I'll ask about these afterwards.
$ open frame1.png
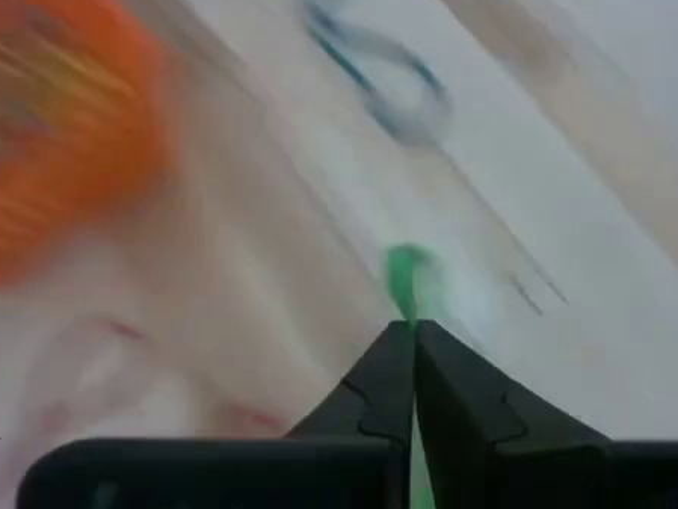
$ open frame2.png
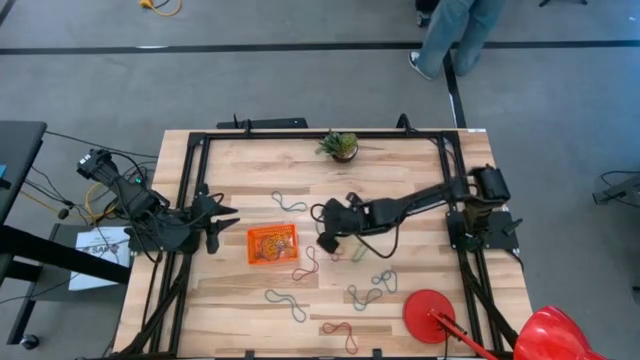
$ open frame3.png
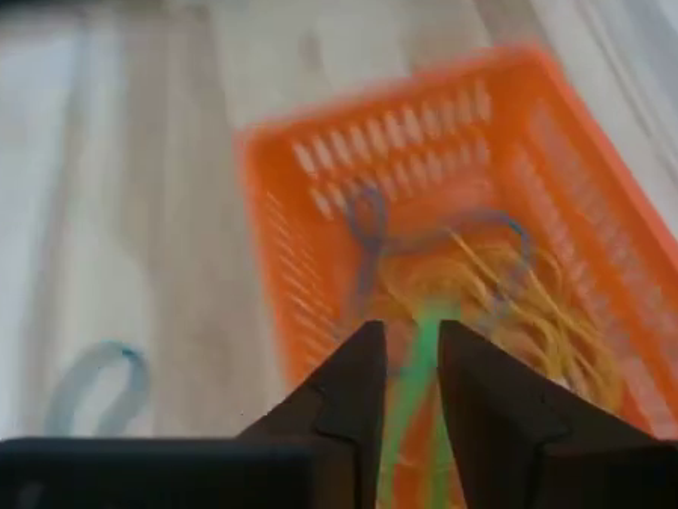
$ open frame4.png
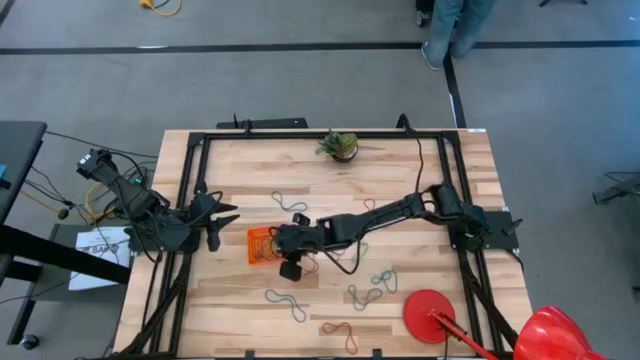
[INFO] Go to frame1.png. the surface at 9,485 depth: 16.9 cm
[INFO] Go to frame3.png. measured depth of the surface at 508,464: 6.6 cm
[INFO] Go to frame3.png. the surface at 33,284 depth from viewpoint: 23.3 cm
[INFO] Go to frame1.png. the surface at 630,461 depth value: 3.4 cm
